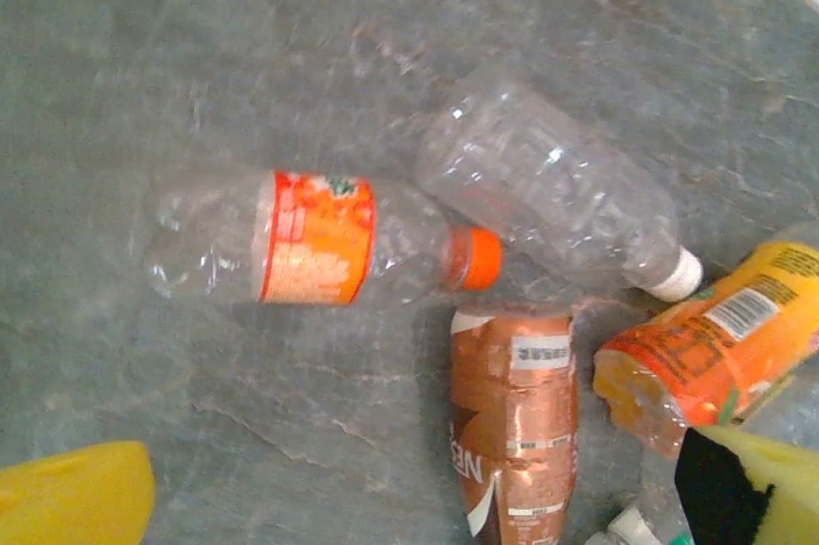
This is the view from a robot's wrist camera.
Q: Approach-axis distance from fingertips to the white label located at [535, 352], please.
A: Close to 11 centimetres.
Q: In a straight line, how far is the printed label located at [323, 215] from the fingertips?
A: approx 13 centimetres
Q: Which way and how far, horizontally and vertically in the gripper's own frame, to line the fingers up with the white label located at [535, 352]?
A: You'd move 5 centimetres right and 6 centimetres down.
